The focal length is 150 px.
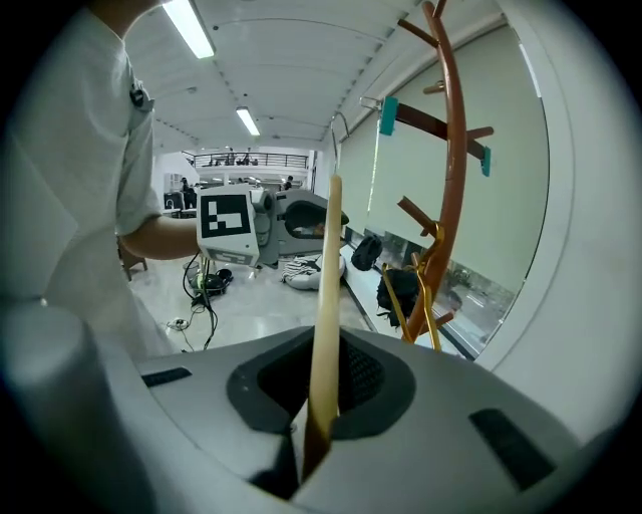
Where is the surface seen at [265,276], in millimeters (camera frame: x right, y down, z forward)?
(-930, 377, 2254)

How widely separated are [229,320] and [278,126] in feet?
13.588

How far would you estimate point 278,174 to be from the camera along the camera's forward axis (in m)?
5.593

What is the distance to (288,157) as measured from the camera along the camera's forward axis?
17.561 ft

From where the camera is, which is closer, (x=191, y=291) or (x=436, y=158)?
(x=436, y=158)

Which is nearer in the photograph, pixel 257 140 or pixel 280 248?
pixel 280 248

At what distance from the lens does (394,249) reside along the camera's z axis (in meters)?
1.812

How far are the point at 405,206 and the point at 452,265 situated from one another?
3.630 feet

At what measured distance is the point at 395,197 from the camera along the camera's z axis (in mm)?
1369

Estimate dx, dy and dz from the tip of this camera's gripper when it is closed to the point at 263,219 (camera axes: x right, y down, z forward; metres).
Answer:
(-0.073, -0.096, 0.081)

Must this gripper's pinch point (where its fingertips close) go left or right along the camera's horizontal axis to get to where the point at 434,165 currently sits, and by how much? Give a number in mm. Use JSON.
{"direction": "right", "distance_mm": 808}

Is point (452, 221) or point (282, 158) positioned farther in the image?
point (282, 158)

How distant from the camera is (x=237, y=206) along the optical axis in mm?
161

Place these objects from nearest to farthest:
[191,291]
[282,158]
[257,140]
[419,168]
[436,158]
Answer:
[436,158]
[419,168]
[191,291]
[257,140]
[282,158]

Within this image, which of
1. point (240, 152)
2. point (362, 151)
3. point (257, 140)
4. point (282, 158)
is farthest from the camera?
point (282, 158)

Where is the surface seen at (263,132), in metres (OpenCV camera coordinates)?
(-1.601, -3.120, 3.166)

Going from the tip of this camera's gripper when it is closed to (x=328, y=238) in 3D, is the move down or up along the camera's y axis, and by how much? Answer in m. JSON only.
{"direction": "up", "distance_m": 0.064}

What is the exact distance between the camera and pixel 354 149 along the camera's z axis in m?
2.359

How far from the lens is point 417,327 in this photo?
0.847 ft

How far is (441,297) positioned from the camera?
1015 millimetres

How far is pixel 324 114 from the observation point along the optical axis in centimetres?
246.0

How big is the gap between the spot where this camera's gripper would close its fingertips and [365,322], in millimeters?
1661

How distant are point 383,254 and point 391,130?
1968 mm

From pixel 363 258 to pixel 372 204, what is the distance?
2.283 feet

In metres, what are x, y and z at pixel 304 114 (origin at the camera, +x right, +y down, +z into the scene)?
(-0.426, -2.836, 2.483)

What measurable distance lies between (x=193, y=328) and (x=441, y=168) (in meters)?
2.536

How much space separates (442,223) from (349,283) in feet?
6.358
